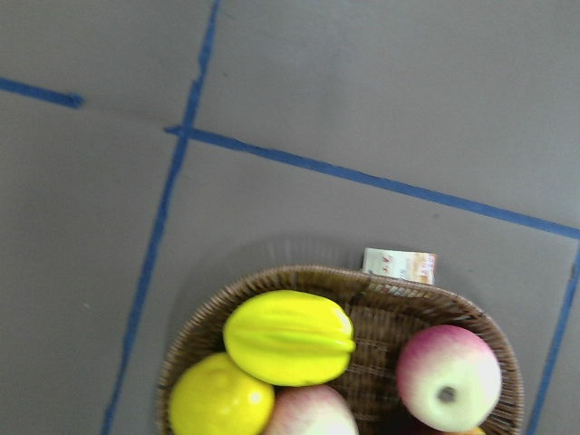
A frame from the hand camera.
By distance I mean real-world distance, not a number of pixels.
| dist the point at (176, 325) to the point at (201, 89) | 0.209 meters |
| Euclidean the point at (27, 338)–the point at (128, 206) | 0.143 meters |
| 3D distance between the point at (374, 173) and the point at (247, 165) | 0.116 meters |
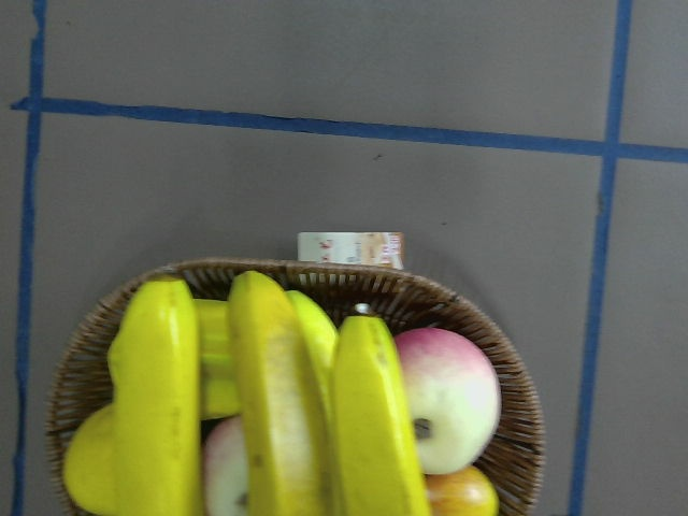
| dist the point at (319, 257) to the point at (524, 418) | 0.167 meters |
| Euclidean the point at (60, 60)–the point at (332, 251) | 0.231 meters |
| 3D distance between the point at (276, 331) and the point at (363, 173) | 0.137 meters |
